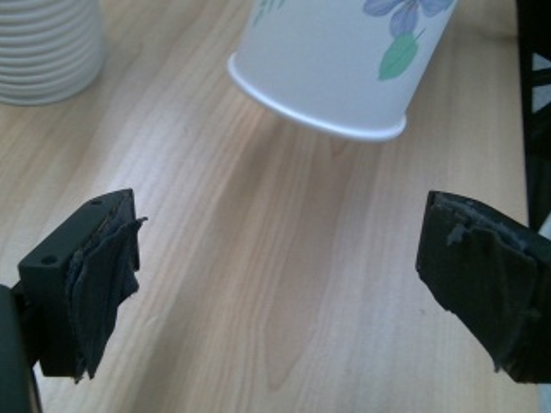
The camera is separated from the spot at (112, 119) by 0.186 metres.
Checking the spot at (200, 114) against the spot at (99, 327), the farther from the camera turns out to be the spot at (200, 114).
From the spot at (417, 136) to the spot at (248, 129) it is 0.112 metres.
The camera sees the spot at (417, 136) at a depth of 0.246 metres.
Between the spot at (178, 117) and the spot at (33, 159), the nearer to the camera turns out to be the spot at (33, 159).
The camera's distance to the spot at (248, 129) comes out to 0.209 metres.
